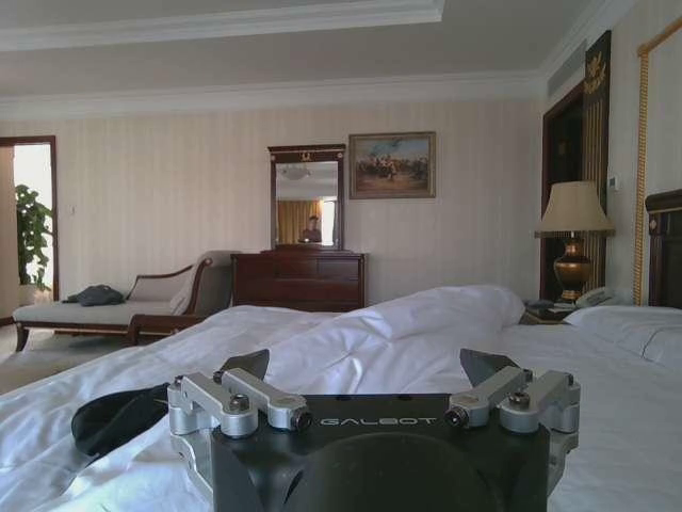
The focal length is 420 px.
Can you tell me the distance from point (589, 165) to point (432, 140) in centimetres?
143.4

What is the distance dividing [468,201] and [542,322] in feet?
6.410

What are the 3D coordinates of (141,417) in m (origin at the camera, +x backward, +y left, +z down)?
(-0.657, 0.319, 0.245)

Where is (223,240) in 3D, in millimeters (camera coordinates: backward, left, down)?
(-4130, 1185, -211)

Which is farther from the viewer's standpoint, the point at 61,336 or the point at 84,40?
the point at 61,336

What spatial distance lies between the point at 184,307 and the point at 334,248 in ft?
4.634

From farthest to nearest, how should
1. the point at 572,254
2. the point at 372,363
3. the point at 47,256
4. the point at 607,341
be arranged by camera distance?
1. the point at 47,256
2. the point at 572,254
3. the point at 607,341
4. the point at 372,363

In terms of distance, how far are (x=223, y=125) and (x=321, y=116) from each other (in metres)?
0.972

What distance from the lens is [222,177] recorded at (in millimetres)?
4107

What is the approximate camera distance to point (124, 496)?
31.4 centimetres

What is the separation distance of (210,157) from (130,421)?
150.40 inches

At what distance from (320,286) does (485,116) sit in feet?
6.961

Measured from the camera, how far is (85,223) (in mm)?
4301

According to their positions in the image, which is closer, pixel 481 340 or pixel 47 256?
pixel 481 340

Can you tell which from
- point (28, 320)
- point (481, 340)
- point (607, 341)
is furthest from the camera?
point (28, 320)

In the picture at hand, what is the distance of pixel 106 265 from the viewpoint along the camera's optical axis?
4.290m

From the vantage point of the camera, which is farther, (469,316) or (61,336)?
(61,336)

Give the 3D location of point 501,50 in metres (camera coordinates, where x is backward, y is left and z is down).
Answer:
(-3.303, -1.247, -1.672)

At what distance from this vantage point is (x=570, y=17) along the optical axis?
283.7 cm

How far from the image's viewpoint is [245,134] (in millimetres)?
4060

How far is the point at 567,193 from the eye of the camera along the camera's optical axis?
8.067 feet

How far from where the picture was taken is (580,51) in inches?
116.24

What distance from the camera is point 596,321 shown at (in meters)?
1.751
